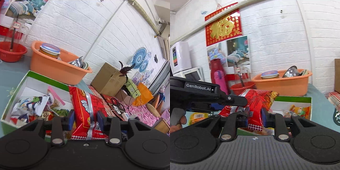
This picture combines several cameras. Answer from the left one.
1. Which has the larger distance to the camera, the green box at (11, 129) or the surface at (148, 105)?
the surface at (148, 105)
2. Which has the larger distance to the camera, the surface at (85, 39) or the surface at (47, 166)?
the surface at (85, 39)
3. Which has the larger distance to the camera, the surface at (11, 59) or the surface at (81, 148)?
the surface at (11, 59)
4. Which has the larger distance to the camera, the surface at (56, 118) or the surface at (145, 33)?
the surface at (145, 33)
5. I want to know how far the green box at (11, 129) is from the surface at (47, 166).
150 mm
